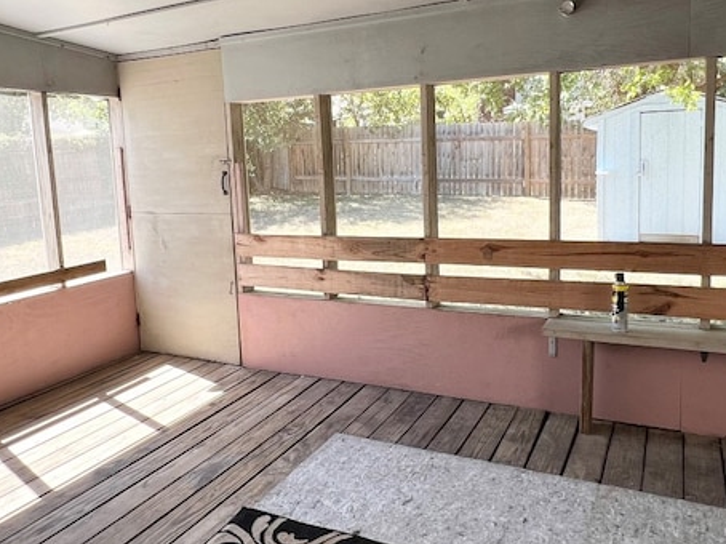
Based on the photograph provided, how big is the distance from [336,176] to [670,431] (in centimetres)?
248

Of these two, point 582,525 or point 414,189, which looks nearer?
point 582,525

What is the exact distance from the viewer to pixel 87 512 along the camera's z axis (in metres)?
2.56

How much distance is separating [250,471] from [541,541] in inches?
53.8

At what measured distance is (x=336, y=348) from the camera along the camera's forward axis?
3.94 m

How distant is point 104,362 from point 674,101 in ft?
13.9

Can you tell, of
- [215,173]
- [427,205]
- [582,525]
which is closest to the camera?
[582,525]

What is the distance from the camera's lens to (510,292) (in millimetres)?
3337

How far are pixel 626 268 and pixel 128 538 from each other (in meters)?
2.69

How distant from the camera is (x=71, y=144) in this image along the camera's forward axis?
411 cm

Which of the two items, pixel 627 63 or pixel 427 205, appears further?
pixel 427 205

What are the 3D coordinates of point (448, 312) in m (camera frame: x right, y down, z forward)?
(0.53, 0.25, 3.53)

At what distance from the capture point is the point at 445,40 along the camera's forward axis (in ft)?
10.6

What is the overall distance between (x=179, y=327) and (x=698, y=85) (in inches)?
152

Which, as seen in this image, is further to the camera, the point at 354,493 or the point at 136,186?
the point at 136,186

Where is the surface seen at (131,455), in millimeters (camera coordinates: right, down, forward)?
(-1213, 953, 3048)

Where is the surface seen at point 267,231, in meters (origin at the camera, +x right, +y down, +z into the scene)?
(-0.70, -0.31, 4.12)

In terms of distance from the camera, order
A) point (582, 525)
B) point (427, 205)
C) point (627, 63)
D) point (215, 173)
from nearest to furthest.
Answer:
1. point (582, 525)
2. point (627, 63)
3. point (427, 205)
4. point (215, 173)

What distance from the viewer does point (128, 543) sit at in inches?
92.5

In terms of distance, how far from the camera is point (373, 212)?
147 inches

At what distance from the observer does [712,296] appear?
2.89 metres

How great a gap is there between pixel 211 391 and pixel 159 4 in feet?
7.98

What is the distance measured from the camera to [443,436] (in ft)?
10.2
